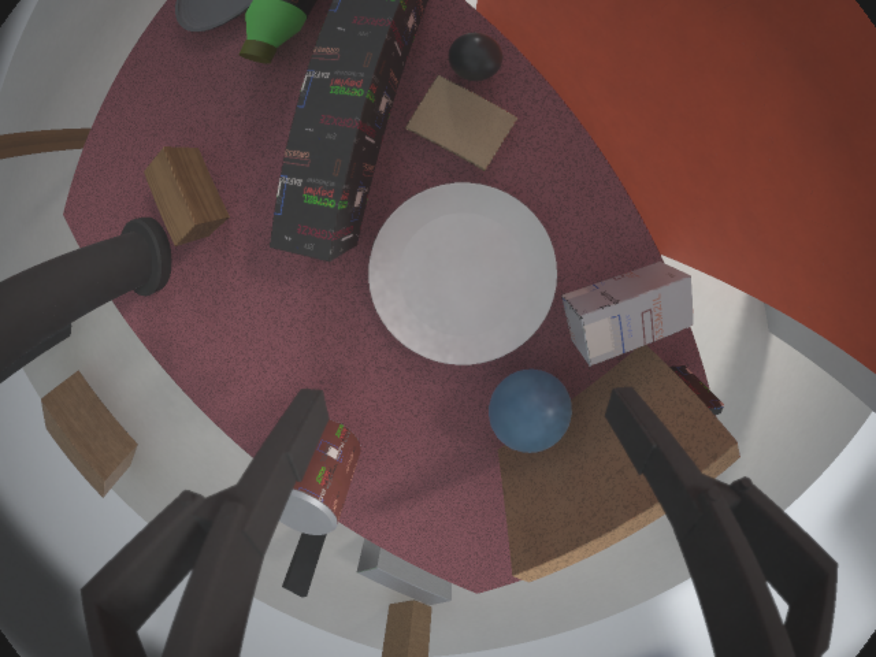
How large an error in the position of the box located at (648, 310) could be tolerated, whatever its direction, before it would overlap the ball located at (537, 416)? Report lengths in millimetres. approx. 29 mm
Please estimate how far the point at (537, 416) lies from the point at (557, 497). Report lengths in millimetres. approx. 76 mm
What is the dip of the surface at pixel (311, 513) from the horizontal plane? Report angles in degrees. approx. 0 deg
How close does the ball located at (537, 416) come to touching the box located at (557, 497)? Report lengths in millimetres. approx. 11 mm
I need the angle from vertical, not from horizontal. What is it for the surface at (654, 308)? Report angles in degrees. approx. 90 deg
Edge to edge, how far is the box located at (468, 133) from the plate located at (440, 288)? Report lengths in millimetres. approx. 12 mm
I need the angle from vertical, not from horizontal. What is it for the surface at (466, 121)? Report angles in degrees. approx. 90 deg
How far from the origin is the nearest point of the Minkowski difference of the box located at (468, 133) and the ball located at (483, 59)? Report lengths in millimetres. approx. 7 mm
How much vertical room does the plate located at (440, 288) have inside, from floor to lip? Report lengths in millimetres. approx. 9 mm
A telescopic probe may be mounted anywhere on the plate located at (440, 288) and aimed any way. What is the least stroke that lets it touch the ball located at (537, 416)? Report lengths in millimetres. approx. 18 mm
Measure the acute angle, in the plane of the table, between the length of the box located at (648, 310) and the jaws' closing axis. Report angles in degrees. approx. 21 deg
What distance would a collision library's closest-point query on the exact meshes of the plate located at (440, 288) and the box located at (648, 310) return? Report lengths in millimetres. approx. 10 mm
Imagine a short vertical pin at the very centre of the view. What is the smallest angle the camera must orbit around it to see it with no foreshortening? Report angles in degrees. approx. 66 deg
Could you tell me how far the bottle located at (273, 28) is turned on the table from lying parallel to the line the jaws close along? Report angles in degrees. approx. 66 deg
